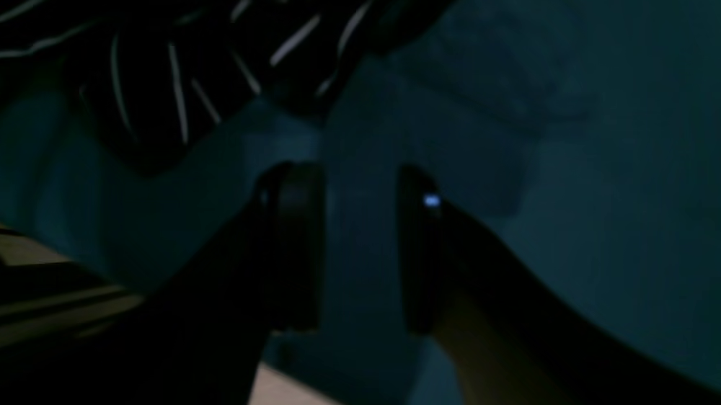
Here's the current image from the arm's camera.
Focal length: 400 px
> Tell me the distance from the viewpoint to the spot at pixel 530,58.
211 mm from the camera.
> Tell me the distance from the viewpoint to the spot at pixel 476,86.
209 mm from the camera.
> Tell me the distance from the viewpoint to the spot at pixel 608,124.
208 mm from the camera.
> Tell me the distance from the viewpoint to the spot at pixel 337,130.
207 mm from the camera.
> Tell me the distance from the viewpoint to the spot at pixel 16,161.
209 mm from the camera.
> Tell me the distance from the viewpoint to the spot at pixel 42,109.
210 mm from the camera.
